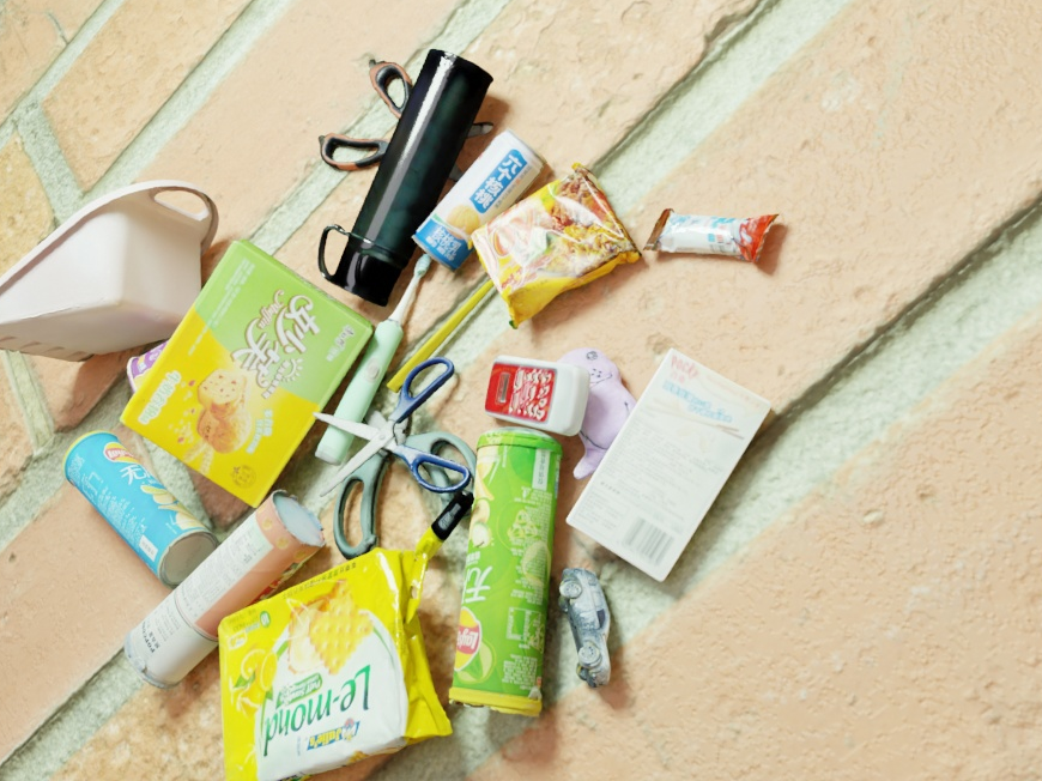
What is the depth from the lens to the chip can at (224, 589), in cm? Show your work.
Opposite edges: (137, 671), (308, 510)
Physical size parallel to the image plane ≈ 22.3 cm
Size in pixels = √((308 - 137)² + (671 - 510)²) = 235 px
Focal length ≈ 1100 px
Distance = focal length · physical size / size in pixels = 1100 · 22.3 / 235 = 104.4 cm
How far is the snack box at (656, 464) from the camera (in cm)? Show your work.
Opposite edges: (722, 376), (612, 552)
Physical size parallel to the image plane ≈ 15.7 cm
Size in pixels = √((722 - 612)² + (552 - 376)²) = 208 px
Distance = focal length · physical size / size in pixels = 1100 · 15.7 / 208 = 83.0 cm
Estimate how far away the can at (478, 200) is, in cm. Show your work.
Opposite edges: (526, 144), (431, 256)
Physical size parallel to the image plane ≈ 13.6 cm
Size in pixels = √((526 - 431)² + (256 - 144)²) = 147 px
Distance = focal length · physical size / size in pixels = 1100 · 13.6 / 147 = 101.8 cm
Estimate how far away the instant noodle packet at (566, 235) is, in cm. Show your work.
Opposite edges: (489, 277), (613, 208)
Physical size parallel to the image plane ≈ 12.3 cm
Size in pixels = √((613 - 489)² + (277 - 208)²) = 142 px
Distance = focal length · physical size / size in pixels = 1100 · 12.3 / 142 = 95.3 cm
